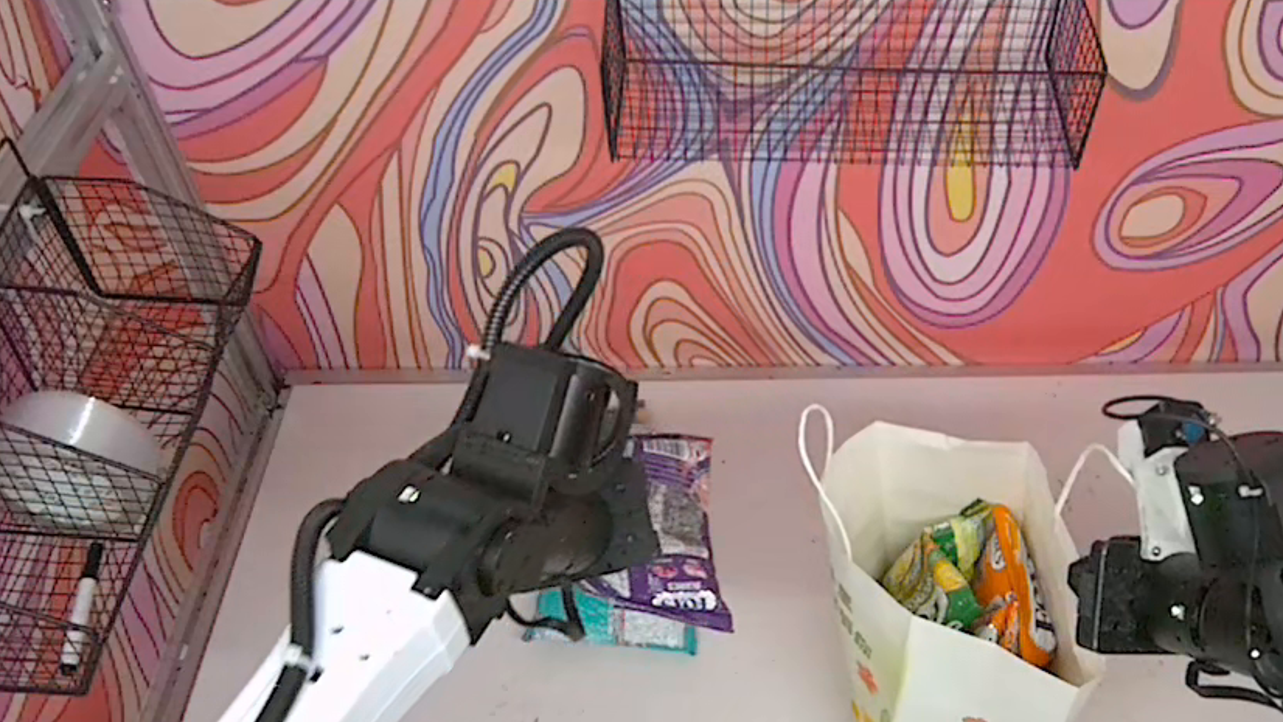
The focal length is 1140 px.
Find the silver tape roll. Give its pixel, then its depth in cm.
(89, 435), 74.9 cm
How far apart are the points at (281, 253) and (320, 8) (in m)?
0.276
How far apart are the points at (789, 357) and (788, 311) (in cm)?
6.6
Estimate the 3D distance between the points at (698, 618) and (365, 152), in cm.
59.8
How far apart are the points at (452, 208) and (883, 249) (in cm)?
43.2
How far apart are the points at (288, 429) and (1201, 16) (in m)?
0.964
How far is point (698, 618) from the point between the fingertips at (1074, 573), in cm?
25.3
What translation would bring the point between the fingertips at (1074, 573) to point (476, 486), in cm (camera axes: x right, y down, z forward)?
-34.2, -5.8, -22.3
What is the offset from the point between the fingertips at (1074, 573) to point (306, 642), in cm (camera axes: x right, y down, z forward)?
-40.0, 0.8, -27.6
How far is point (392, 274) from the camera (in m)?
1.177
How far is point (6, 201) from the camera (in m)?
0.809
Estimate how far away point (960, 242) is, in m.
1.162
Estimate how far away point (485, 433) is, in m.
0.578
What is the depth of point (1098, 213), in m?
1.143
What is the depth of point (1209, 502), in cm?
55.7
